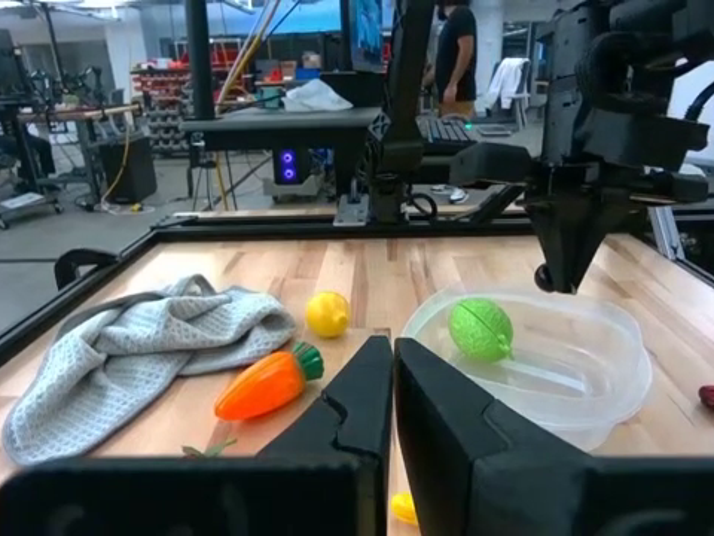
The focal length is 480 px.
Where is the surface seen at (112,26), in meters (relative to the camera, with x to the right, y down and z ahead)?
(-2.170, -2.143, 4.218)

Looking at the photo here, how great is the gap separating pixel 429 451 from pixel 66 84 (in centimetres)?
429.1

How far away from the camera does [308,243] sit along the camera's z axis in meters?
0.711

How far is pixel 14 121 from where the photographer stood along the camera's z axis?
127.37 inches

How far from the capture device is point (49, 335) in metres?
0.481

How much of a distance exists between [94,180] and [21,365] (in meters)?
3.468

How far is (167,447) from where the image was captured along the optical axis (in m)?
0.335

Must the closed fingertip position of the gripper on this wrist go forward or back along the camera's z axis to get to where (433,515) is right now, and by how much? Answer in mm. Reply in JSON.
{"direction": "back", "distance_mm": 36}

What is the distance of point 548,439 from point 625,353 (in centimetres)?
34.6

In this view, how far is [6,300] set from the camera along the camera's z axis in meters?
2.210

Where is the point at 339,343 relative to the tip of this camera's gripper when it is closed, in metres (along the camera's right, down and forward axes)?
(-0.024, 0.051, 0.346)

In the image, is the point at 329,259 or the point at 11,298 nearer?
the point at 329,259

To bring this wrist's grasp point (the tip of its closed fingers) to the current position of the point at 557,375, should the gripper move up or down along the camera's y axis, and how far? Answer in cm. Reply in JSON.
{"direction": "down", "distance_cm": 6.7}

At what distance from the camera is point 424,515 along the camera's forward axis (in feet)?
0.258

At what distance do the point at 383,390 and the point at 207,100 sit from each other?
42.93 inches

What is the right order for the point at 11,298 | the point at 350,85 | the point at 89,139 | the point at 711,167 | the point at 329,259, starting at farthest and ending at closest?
1. the point at 89,139
2. the point at 11,298
3. the point at 711,167
4. the point at 350,85
5. the point at 329,259

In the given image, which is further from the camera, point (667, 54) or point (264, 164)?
point (264, 164)

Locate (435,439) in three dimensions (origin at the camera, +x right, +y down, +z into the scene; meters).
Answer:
(0.011, 0.025, 0.071)

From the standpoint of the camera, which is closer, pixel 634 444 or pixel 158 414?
pixel 634 444

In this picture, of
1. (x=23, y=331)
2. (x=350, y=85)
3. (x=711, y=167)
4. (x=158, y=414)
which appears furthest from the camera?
(x=711, y=167)

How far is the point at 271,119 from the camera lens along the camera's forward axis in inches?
38.09

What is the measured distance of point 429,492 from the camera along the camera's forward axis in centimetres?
7.5

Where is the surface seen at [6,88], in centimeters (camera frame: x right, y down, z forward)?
(-239.4, -122.5, 322.8)

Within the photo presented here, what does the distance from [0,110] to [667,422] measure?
3975mm

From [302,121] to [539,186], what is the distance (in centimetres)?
67.2

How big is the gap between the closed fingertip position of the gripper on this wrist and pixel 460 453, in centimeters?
5.0

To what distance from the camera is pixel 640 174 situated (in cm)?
34.8
